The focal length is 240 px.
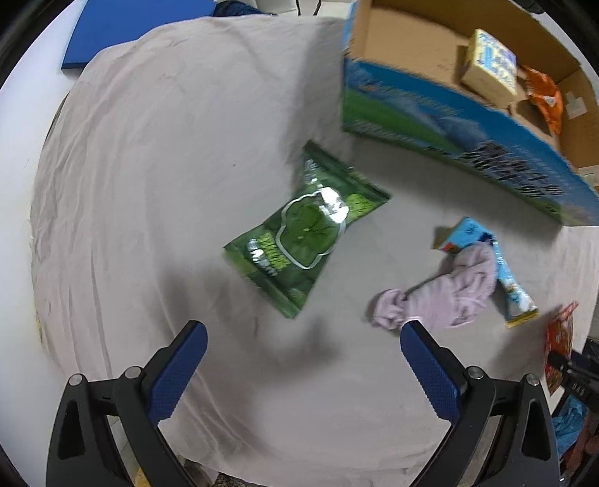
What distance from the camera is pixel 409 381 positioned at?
20.0 centimetres

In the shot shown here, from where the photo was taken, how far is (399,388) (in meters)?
0.201

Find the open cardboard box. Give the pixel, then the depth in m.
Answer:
[475, 121], 0.107 m

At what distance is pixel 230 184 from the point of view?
8.52 inches

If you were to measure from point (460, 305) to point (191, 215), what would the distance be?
0.888 ft

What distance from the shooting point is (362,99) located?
0.139m

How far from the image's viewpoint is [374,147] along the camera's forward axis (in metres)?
0.203

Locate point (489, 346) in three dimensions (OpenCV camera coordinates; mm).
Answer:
(220, 119, 189)

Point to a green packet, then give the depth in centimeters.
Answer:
(306, 231), 18.5 centimeters

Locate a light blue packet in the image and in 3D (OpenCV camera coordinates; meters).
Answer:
(506, 276), at (0.213, 0.033, 0.173)

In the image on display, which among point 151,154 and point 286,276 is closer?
point 286,276

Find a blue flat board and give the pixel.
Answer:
(134, 25)

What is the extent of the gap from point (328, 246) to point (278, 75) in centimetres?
19.3

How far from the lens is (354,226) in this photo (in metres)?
0.207

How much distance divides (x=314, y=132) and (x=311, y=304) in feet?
0.528

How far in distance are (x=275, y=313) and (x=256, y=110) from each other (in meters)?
0.202

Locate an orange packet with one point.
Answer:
(546, 100)

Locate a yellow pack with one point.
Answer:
[490, 68]

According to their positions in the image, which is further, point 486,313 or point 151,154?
point 151,154

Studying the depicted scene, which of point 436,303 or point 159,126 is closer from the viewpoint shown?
point 436,303

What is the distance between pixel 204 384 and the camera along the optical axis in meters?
0.219

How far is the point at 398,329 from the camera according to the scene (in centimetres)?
20.2

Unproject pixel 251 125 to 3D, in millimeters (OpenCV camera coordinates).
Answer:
(-49, -119, 214)
